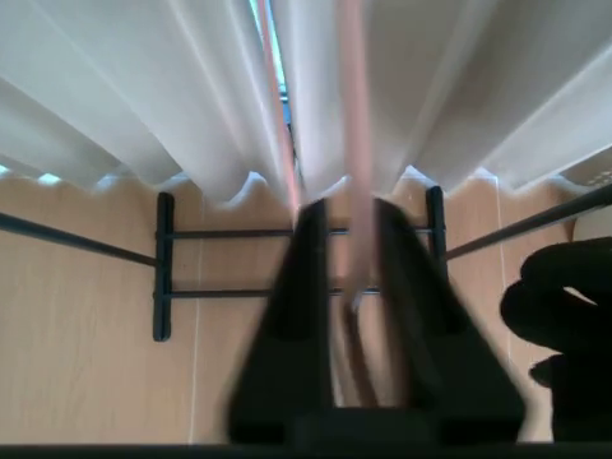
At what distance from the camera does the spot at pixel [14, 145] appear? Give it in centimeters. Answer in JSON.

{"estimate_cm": 89.8}

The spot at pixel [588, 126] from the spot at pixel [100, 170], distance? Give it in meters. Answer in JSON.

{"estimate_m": 1.177}

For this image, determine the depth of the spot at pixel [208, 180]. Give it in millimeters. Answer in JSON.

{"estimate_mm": 1009}

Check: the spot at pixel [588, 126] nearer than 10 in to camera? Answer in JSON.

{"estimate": false}

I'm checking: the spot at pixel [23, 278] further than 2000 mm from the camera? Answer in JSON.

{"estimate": false}

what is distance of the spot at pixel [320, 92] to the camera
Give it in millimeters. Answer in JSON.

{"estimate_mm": 635}

